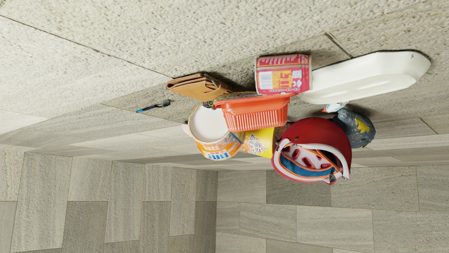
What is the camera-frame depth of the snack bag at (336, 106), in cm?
79.9
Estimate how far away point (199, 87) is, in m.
0.685
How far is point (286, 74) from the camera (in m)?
0.523
